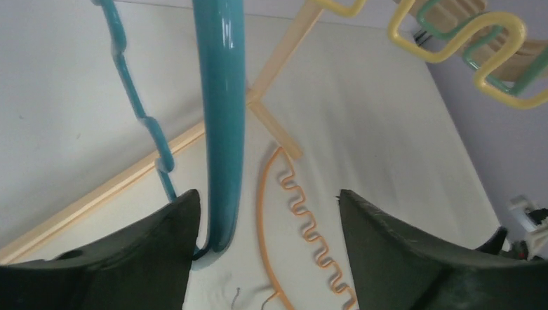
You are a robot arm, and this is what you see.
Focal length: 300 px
Query: Let me know how far beyond the spot at pixel x=419, y=238 the spot at pixel x=159, y=137 sits along the viewing direction. Measure in inches. Roughly is fine.
Result: 15 inches
Query: Please give distance of the spot at pixel x=119, y=297 from the spot at pixel x=159, y=137. Measure in inches. Roughly is fine.
Result: 17 inches
Query: Estimate the distance that separates the spot at pixel x=187, y=200 and the spot at pixel x=419, y=238. Measure in inches. Roughly is fine.
Result: 3 inches
Query: depth from camera for the spot at pixel x=7, y=86
Measure in inches. Roughly is fine.
Result: 16 inches
Query: Say the depth of the spot at pixel x=187, y=200. Measure in inches. Roughly is fine.
Result: 5 inches
Query: How far from the camera would you say the spot at pixel x=119, y=297 is? Measure in inches. Roughly is fine.
Result: 3 inches
Query: The spot at pixel x=376, y=85 is less than 10 inches from camera, true? (yes/no)
Result: no
Query: What's the camera's distance to the spot at pixel x=62, y=63? Measure in inches. Roughly is fine.
Result: 18 inches
